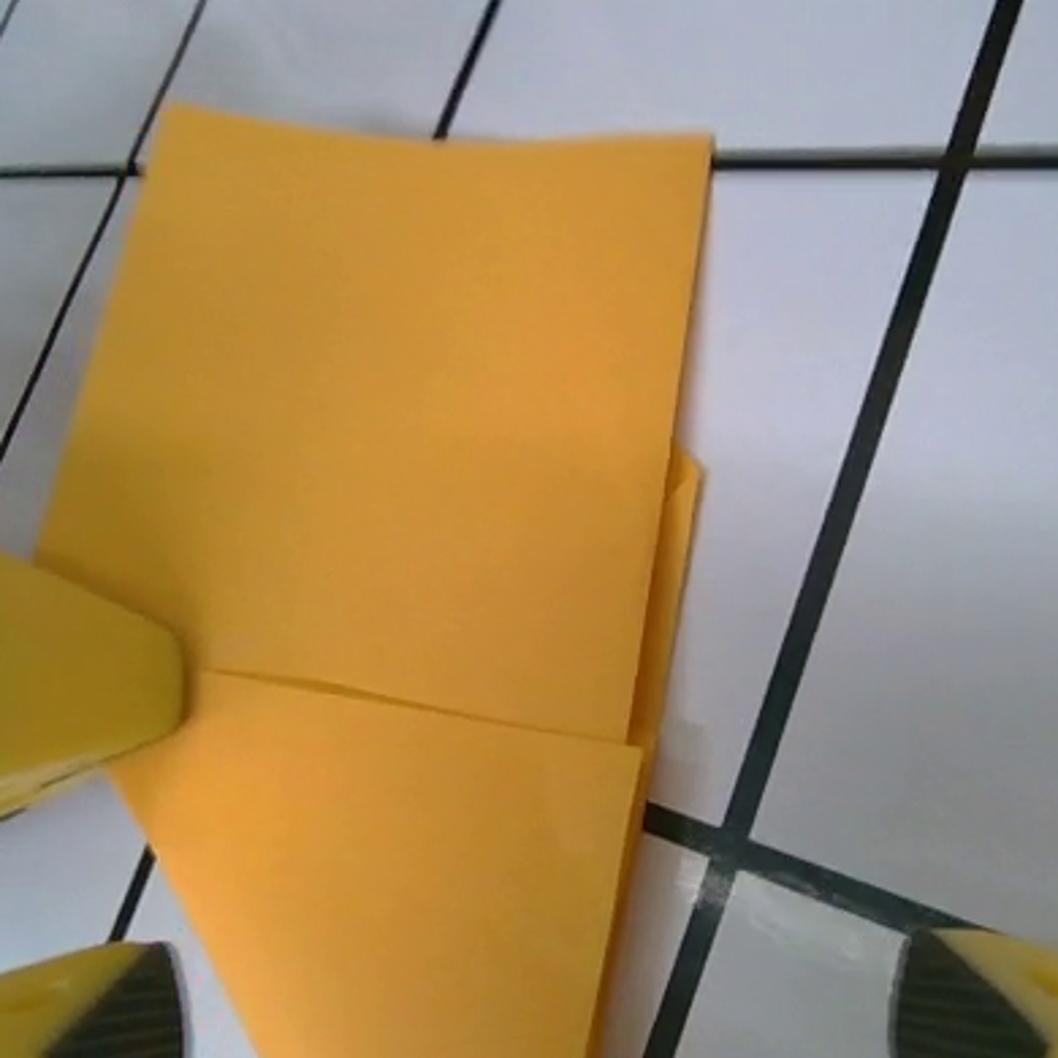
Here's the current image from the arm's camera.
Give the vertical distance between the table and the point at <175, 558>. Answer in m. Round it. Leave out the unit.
0.03
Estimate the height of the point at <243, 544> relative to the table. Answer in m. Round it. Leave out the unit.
0.02
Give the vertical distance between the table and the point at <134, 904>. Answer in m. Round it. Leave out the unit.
0.00
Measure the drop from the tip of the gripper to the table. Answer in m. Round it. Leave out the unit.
0.05
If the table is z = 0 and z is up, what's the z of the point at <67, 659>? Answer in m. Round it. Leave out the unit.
0.05
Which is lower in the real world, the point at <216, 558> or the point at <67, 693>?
point at <216, 558>
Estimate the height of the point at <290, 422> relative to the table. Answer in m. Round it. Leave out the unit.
0.02
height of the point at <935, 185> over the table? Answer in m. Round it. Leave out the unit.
0.00
